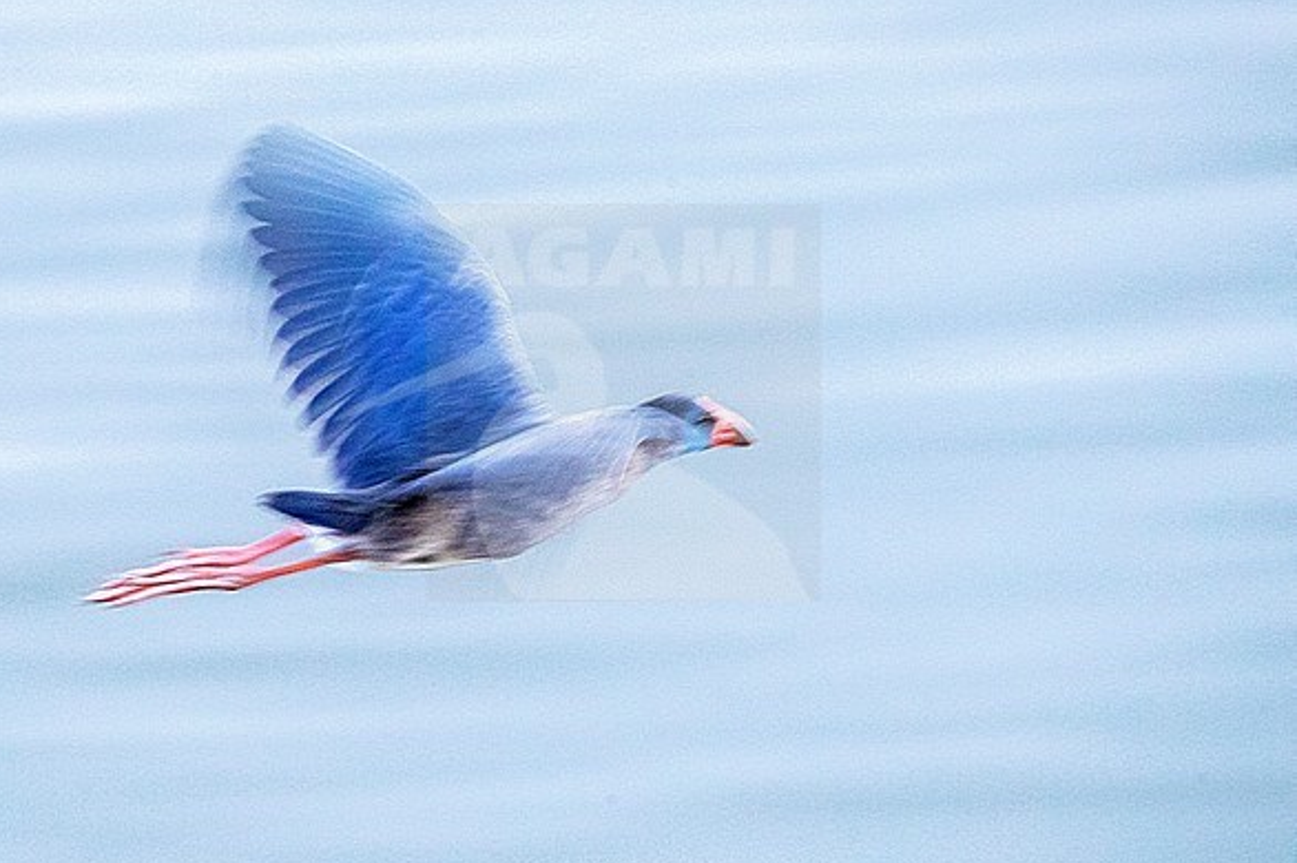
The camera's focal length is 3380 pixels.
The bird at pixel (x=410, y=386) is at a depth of 7.1 feet.
